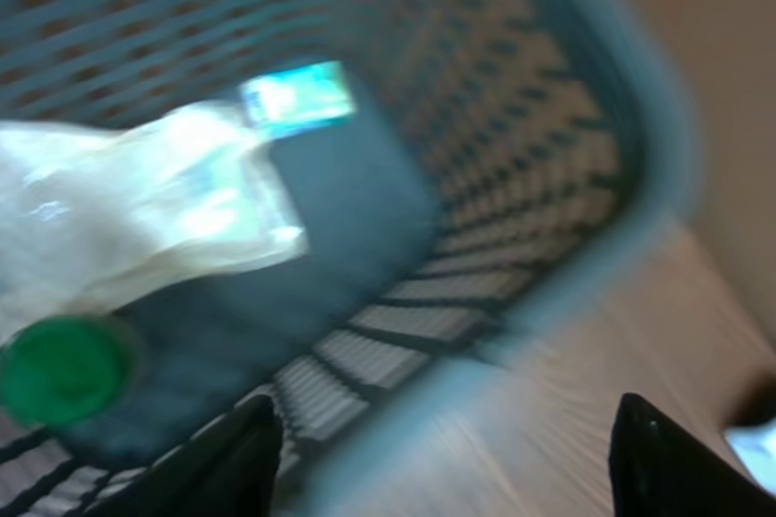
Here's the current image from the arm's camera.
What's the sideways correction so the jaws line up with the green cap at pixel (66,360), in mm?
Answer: 219 millimetres to the left.
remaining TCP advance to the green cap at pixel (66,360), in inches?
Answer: 6.3 inches.
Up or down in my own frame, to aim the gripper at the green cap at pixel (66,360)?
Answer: Down.
